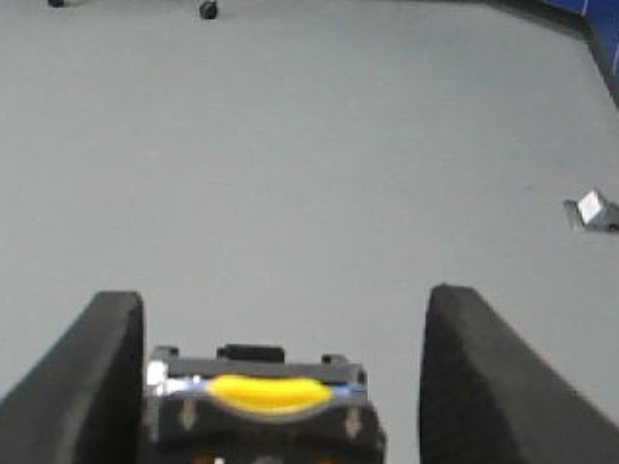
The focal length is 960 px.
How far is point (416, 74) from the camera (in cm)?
260.8
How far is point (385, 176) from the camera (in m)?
2.143
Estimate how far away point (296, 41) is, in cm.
278.8
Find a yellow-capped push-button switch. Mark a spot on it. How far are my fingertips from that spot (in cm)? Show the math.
Where the fingertips would meet: pixel (284, 361), depth ≈ 12.0 cm
Yellow-capped push-button switch: pixel (256, 395), depth ≈ 11.0 cm
Ahead = object depth - fingertip depth = 11.0 - 12.0 = -1.0 cm
Right of the fingertips ≈ -0.3 cm
Down from the fingertips ≈ 0.1 cm
Distance = √(ahead² + right² + down²) = √((-1.0)² + (-0.3)² + 0.1²) = 1.0 cm
